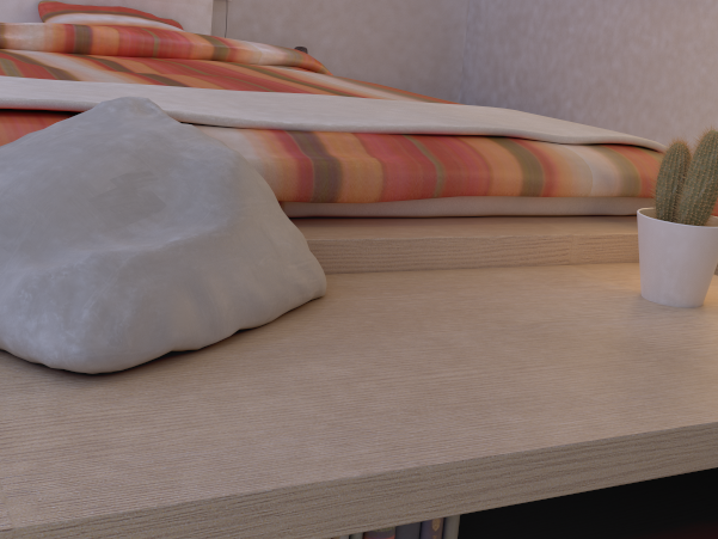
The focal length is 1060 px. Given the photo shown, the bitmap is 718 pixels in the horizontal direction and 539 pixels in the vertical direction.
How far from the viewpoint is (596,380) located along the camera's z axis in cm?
122

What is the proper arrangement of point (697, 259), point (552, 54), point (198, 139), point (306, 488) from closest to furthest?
point (306, 488) < point (198, 139) < point (697, 259) < point (552, 54)

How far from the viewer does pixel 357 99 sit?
224 cm

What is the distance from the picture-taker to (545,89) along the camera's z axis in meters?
4.52

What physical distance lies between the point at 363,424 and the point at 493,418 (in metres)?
0.14

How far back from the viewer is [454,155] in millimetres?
1796

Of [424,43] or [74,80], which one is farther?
[424,43]

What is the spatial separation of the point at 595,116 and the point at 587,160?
2403mm

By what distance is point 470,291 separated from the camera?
1.57 m

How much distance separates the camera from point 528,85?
463cm

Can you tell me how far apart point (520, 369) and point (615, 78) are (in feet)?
10.2

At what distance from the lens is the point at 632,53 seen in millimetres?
4011

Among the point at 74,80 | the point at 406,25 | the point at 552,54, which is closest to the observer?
the point at 74,80

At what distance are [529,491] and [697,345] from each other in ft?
1.58

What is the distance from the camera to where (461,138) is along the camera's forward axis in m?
1.90

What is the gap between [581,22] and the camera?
4.28m

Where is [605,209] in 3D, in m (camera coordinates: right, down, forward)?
(0.47, -0.11, 1.99)

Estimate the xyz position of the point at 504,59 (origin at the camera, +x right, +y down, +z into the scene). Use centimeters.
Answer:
(67, -97, 479)

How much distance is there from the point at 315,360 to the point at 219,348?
11 cm

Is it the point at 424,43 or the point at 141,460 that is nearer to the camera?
the point at 141,460

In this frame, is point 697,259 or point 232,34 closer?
point 697,259

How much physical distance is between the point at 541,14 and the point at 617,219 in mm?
2755

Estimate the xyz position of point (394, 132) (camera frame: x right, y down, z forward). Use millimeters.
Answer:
(62, -239, 1837)
